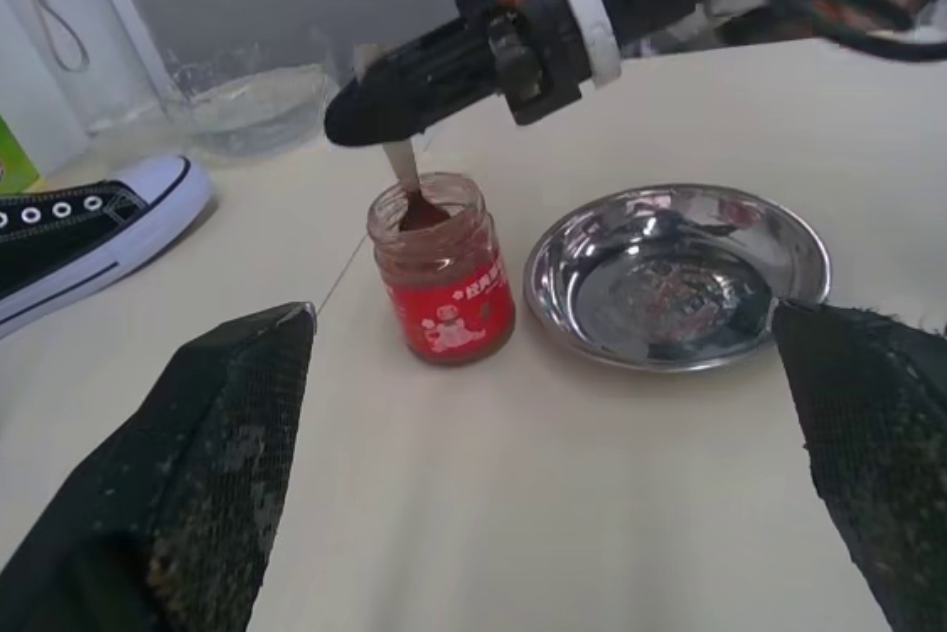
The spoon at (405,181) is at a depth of 0.297 metres.
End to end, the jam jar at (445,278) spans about 0.097 metres.
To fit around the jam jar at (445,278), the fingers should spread 0.054 metres.
